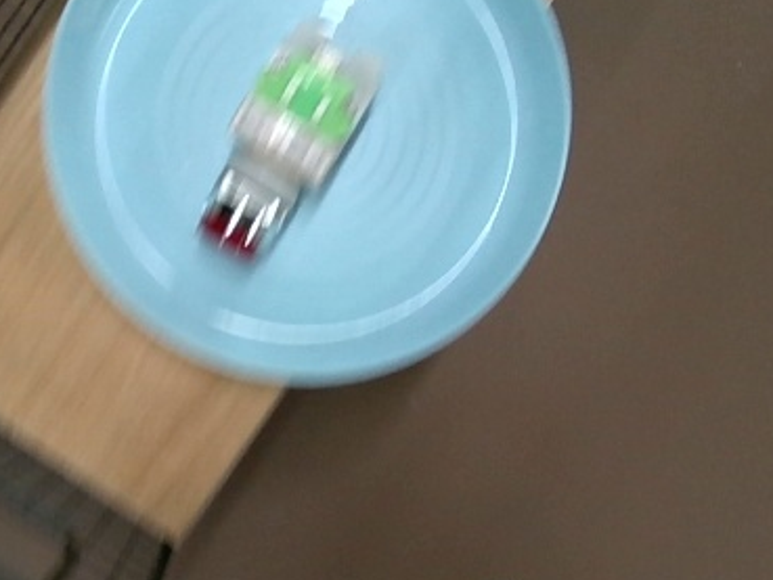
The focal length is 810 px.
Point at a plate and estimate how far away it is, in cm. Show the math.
Location: (430, 216)
Edge pixels: (45, 118), (568, 118)
Span in pixels = 568 - 45 = 523 px
True span ~ 18.4 cm
Depth = focal length * true span / span in pixels = 810 * 18.4 / 523 = 28.5 cm
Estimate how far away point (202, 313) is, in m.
0.298
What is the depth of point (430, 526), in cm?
47.6
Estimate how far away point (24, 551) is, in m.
0.473
